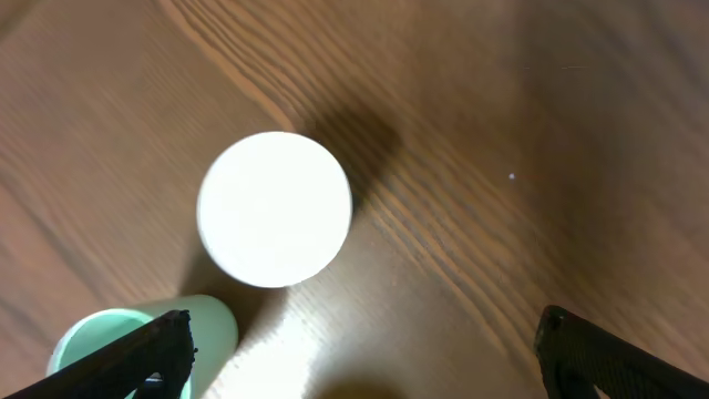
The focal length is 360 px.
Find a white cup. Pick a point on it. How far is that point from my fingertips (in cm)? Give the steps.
Where the fingertips would meet: pixel (353, 327), depth: about 9.5 cm
White cup: pixel (275, 208), depth: about 18.5 cm
Ahead = object depth - fingertip depth = 18.5 - 9.5 = 9.0 cm
Right of the fingertips: about -4.1 cm
Down from the fingertips: about -2.9 cm
Distance = sqrt(ahead^2 + right^2 + down^2) = sqrt(9.0^2 + (-4.1)^2 + (-2.9)^2) = 10.3 cm
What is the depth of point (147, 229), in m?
0.277
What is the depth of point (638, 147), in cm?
25.7
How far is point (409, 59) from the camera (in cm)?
27.2
